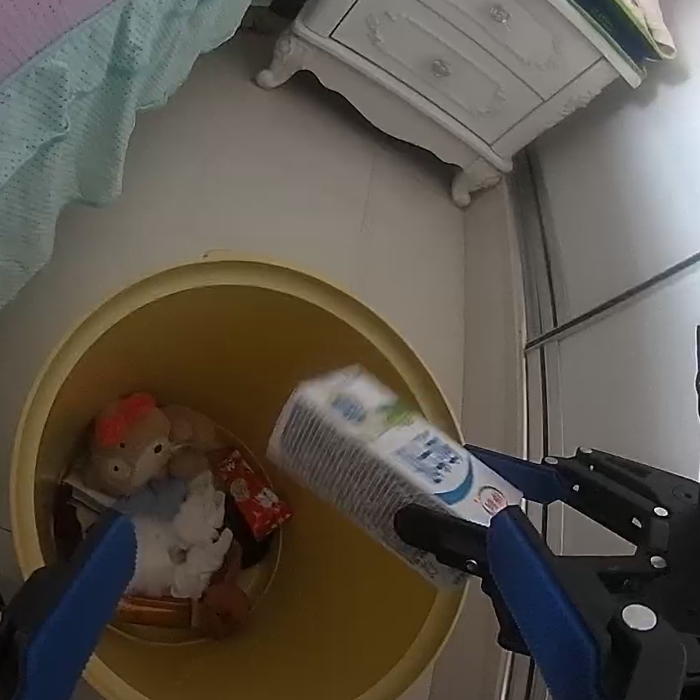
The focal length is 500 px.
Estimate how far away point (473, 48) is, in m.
0.647
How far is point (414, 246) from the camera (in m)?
0.826
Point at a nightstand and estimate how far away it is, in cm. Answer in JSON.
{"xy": [439, 32], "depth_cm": 63.6}
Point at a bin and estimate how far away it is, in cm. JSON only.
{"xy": [221, 338], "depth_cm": 36.1}
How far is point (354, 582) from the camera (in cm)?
38.9
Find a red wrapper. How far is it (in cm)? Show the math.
Pixel: (262, 508)
Edge pixels: (222, 457), (275, 527)
Apparent size = √((275 − 222)² + (527 − 457)²) = 88 px
Physical size ≈ 8.8 cm
Distance from the camera = focal length × physical size / apparent size = 500 × 8.8 / 88 = 50.0 cm
